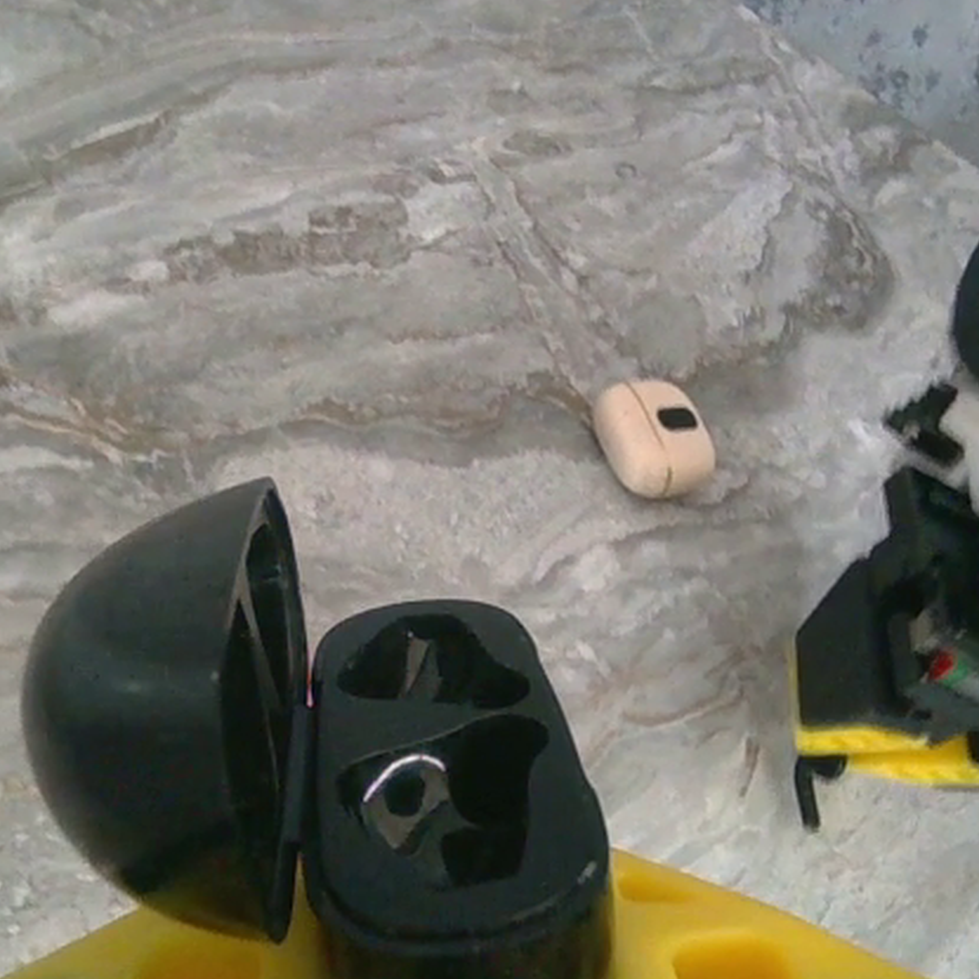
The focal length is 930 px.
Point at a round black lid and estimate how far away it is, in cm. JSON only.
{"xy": [168, 656], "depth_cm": 5.9}
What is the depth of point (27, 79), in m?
0.438
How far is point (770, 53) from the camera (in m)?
0.613
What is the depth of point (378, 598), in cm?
33.7
